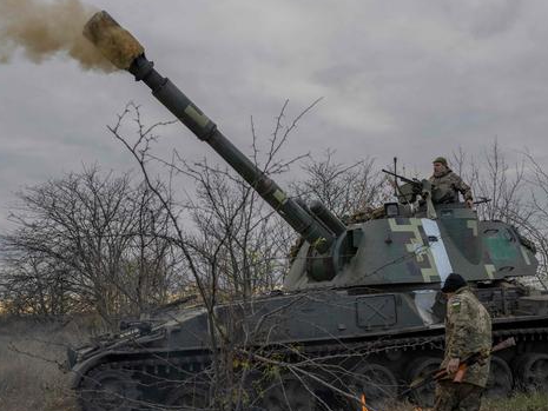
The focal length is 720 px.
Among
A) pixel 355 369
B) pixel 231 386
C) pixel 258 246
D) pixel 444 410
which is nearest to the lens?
pixel 231 386

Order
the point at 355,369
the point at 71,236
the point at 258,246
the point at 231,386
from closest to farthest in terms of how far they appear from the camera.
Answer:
the point at 231,386 → the point at 258,246 → the point at 355,369 → the point at 71,236

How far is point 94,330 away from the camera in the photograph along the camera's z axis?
2078cm

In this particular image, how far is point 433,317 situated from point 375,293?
849 millimetres

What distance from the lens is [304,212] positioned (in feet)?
32.8

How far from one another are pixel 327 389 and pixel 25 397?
259 inches

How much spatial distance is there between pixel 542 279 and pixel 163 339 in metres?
11.0

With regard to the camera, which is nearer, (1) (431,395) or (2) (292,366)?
(2) (292,366)

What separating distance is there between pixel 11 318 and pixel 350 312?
28.5 metres

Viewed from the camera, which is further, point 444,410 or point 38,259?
point 38,259

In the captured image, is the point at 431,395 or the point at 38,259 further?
the point at 38,259

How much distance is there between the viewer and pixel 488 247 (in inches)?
421

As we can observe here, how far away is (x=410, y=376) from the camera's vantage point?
9.81 meters

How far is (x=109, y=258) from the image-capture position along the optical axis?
19.7m

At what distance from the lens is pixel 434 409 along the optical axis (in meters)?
6.77

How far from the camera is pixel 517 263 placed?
10826 mm

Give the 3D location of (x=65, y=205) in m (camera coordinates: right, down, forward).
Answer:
(-7.02, 0.00, 24.70)

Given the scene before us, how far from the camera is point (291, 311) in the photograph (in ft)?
29.7

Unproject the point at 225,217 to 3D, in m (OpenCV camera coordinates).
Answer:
(-0.30, 0.07, 4.55)

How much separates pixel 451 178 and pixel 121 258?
38.3ft

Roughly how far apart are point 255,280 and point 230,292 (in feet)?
2.02

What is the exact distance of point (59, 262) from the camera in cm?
2257

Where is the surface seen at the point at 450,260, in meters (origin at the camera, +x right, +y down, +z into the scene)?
(2.57, 0.81, 10.34)
